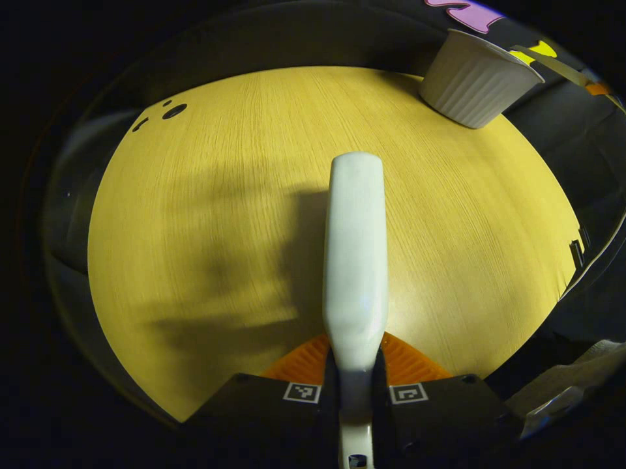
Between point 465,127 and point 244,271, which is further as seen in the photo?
point 465,127

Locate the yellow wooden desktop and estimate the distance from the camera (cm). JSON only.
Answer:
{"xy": [197, 195], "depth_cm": 20.7}

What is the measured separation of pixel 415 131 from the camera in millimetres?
258

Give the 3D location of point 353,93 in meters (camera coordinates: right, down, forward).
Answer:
(0.055, -0.281, 0.281)

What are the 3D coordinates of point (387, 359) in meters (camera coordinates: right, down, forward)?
(0.038, 0.079, 0.091)

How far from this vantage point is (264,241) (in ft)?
0.641

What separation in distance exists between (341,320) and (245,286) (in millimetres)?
116

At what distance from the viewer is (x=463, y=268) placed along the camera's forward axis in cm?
19.4

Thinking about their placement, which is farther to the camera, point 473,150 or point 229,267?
point 473,150

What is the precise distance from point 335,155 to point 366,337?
21.7cm

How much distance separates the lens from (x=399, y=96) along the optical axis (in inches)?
11.29

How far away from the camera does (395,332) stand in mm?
173

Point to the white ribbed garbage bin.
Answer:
[478, 81]

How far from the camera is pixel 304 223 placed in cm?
20.1

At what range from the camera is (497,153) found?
0.259m

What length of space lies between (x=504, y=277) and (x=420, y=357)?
227mm

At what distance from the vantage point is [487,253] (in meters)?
0.201

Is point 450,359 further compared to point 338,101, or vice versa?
point 338,101

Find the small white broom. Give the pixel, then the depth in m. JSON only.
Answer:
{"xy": [356, 247], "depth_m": 0.108}

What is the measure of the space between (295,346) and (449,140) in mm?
391
